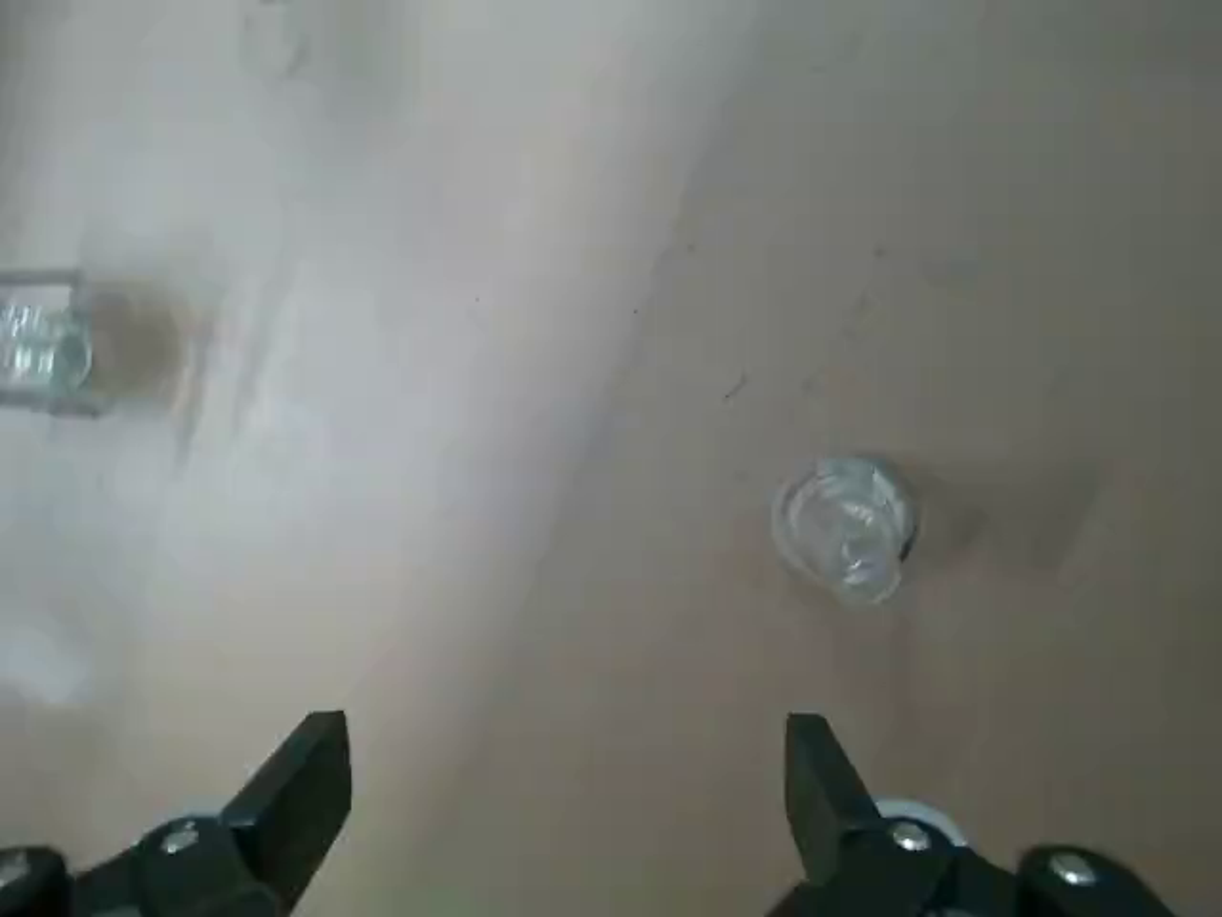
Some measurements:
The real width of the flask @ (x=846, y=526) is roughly 0.09 m.
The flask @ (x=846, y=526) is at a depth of 0.50 m.
